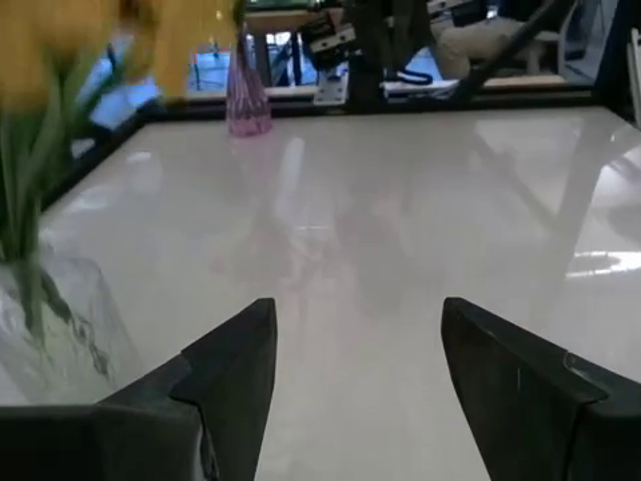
* **depth to pixel (154, 382):** 6.5 cm.
* **how much farther pixel (444, 424) is than pixel (36, 106):** 7.7 cm.
* **farther from lens, pixel (564, 83) or pixel (235, 433):** Pixel (564, 83).
* **pixel (477, 380) depth:** 8.6 cm.
* **distance pixel (154, 382) to pixel (477, 380):** 6.1 cm.
